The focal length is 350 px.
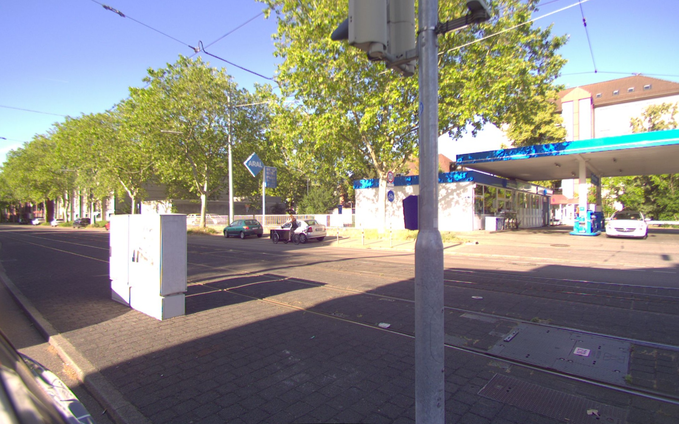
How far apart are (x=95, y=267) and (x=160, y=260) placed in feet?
22.9

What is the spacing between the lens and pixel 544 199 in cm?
3861

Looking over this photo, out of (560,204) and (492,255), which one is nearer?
(492,255)

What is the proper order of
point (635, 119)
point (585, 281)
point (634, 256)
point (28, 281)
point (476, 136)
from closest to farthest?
point (585, 281), point (28, 281), point (634, 256), point (476, 136), point (635, 119)

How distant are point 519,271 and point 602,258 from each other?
6.04 meters

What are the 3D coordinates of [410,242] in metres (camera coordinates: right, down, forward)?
(4.21, 1.69, 19.59)

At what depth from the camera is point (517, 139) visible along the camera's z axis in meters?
50.4

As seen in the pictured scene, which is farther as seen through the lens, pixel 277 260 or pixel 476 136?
pixel 476 136

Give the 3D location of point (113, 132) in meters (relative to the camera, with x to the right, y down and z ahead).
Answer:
(-26.47, -9.11, 42.30)

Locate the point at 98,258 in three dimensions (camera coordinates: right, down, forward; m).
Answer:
(-8.20, 1.62, 12.28)

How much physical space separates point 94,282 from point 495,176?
25.5 m

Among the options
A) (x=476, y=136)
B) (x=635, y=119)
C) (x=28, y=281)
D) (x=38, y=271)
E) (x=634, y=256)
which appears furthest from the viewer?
(x=635, y=119)

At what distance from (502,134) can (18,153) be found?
8366 cm

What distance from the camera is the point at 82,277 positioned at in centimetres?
827

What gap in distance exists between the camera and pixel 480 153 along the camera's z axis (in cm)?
2217

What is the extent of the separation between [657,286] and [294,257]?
9.24 meters

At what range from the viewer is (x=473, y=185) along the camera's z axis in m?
22.8

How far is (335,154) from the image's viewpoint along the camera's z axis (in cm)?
2264

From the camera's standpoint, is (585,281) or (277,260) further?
(277,260)

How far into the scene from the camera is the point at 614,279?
7624 mm

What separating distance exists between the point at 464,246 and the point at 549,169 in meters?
14.0

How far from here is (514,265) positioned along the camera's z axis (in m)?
10.2

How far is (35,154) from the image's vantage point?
2518 inches
